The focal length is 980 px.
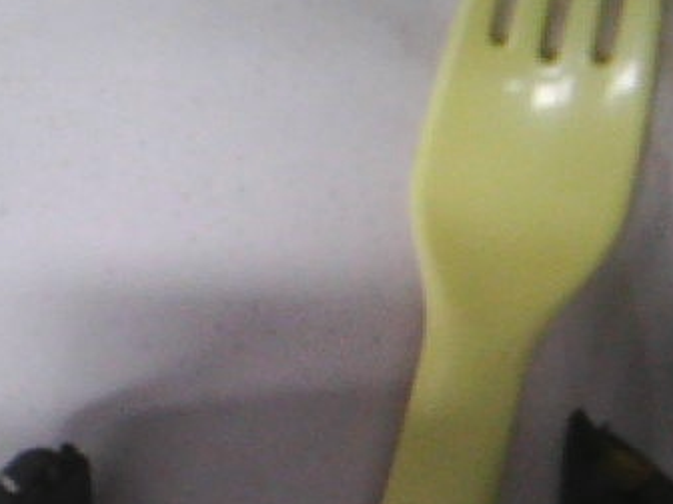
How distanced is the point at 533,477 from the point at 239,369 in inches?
1.58

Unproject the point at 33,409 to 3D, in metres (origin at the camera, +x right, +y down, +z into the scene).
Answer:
(-0.040, 0.021, 0.129)

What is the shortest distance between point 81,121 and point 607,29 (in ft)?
0.21

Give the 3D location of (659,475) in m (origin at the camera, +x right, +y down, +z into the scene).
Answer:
(0.033, 0.023, 0.103)

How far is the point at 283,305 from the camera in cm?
12.7

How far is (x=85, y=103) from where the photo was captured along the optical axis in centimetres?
12.5

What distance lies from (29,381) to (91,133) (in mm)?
34

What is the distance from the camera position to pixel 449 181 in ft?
0.39

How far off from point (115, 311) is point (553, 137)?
59mm

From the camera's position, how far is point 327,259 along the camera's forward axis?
4.99 inches

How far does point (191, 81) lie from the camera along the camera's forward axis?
0.12 meters

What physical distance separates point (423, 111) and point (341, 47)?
1.3 cm

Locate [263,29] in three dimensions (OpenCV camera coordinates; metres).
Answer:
(-0.009, -0.028, 0.124)

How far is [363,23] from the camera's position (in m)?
0.12

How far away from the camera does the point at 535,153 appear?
0.12 meters

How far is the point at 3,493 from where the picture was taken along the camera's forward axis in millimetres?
99

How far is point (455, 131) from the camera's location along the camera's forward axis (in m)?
0.12

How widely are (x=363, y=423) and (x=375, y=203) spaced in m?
0.03
